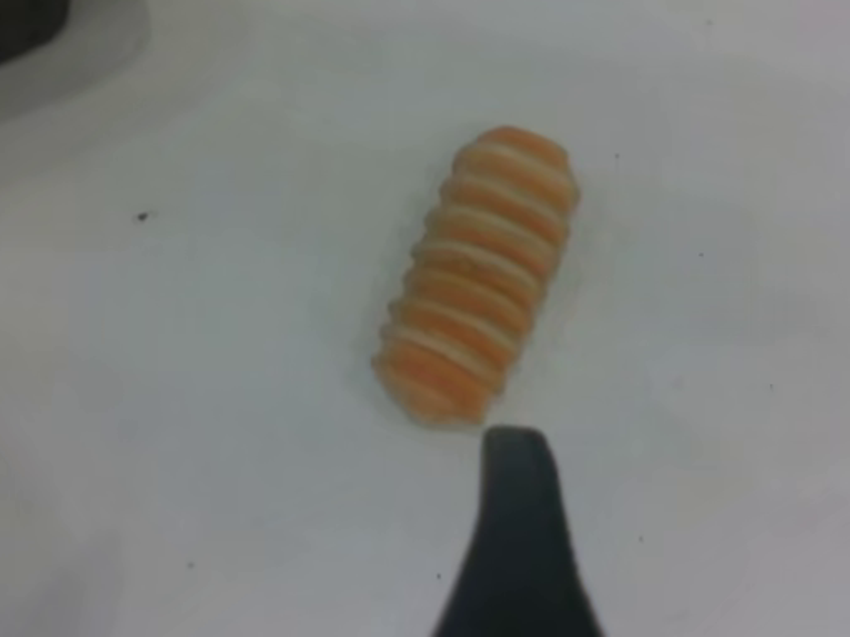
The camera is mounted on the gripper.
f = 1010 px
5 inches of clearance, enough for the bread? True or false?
true
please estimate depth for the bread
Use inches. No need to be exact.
Approximately 17 inches.
